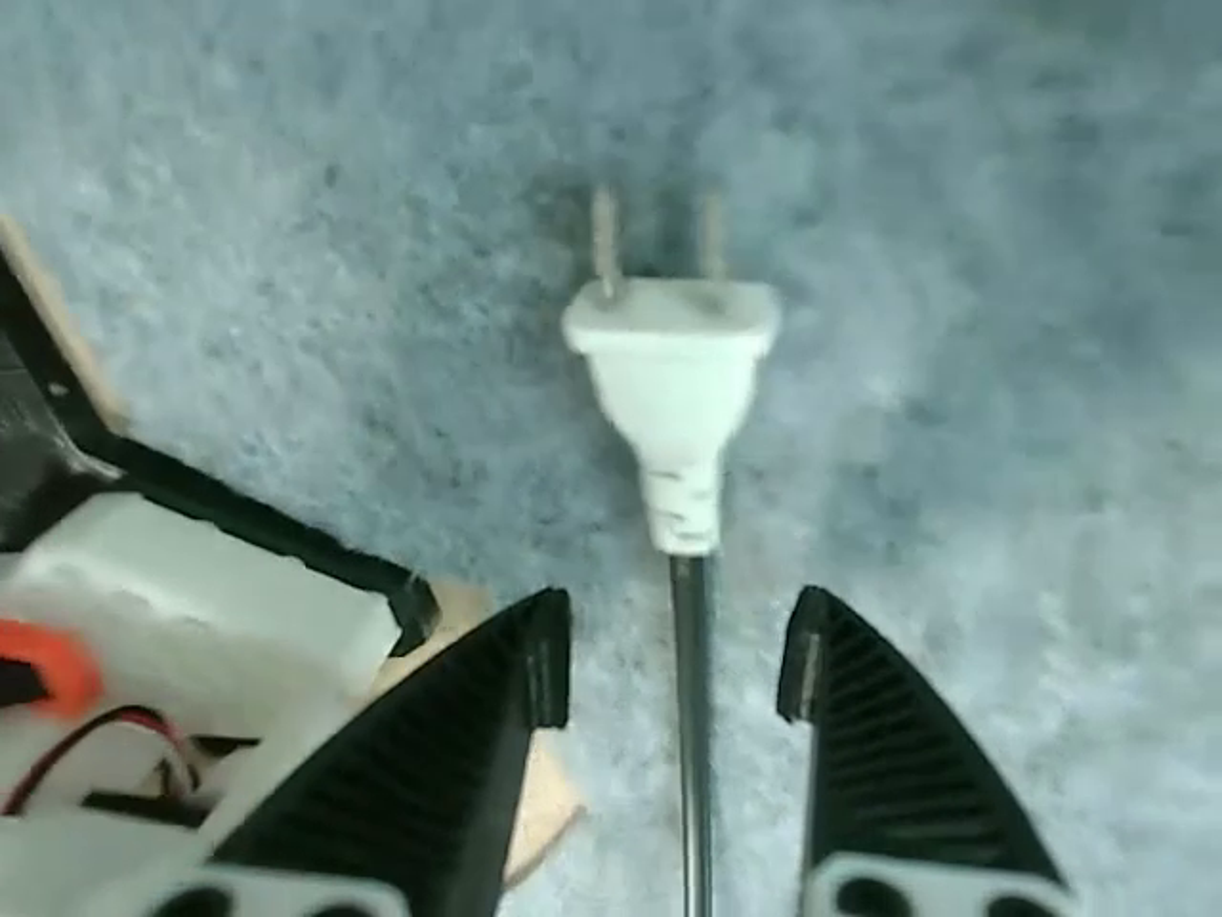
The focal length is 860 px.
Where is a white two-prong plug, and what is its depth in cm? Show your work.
Pixel: (673, 348)
Opposite edges: (568, 343), (752, 393)
Apparent size = sqrt((752 - 568)**2 + (393 - 343)**2) = 191 px
Actual size ~ 2.3 cm
Distance = focal length * actual size / apparent size = 860 * 2.3 / 191 = 10.4 cm
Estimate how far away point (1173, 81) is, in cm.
8.5
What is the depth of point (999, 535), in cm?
11.6
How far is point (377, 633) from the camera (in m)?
0.143
